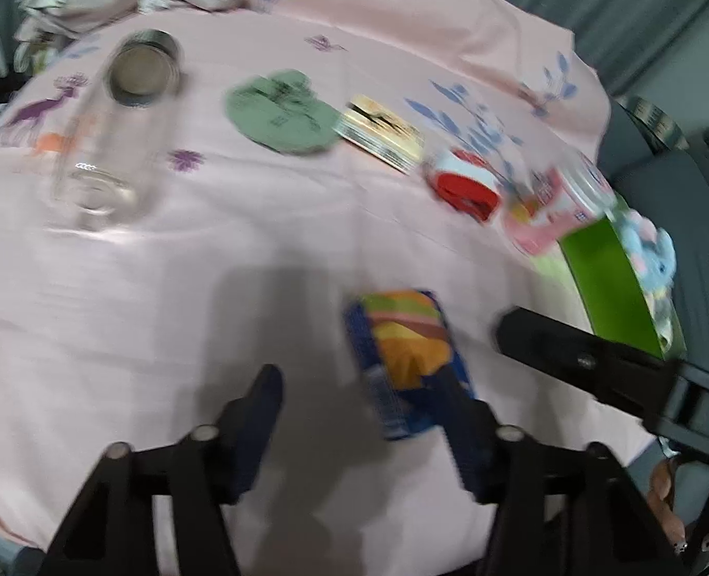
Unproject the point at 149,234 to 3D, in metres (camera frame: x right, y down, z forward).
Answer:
(-0.121, -0.032, 0.158)

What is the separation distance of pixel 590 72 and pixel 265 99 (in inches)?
33.46

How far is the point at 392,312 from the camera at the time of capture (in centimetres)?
15.6

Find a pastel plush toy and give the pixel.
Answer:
[647,253]

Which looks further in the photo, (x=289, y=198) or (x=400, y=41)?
(x=400, y=41)

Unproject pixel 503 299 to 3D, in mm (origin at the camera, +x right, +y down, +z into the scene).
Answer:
(121, 9, 238)

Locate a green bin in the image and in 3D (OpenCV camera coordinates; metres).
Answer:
(610, 284), at (0.266, -0.005, 0.252)

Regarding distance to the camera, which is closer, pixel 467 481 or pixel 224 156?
pixel 467 481

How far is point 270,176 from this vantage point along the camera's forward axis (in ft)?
0.682

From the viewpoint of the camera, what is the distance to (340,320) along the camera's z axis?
0.179m

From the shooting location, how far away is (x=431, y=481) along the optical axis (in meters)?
0.154

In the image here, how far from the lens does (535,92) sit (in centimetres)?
50.9

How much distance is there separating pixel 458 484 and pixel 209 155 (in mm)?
275

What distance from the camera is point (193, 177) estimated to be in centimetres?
18.5

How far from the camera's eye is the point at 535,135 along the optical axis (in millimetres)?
467

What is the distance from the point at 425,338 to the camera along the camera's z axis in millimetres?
152

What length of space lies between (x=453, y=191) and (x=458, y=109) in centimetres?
23.0

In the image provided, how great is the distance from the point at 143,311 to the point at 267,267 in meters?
0.075

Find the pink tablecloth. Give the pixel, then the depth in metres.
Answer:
(155, 289), 0.147 metres

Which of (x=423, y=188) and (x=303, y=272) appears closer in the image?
(x=303, y=272)
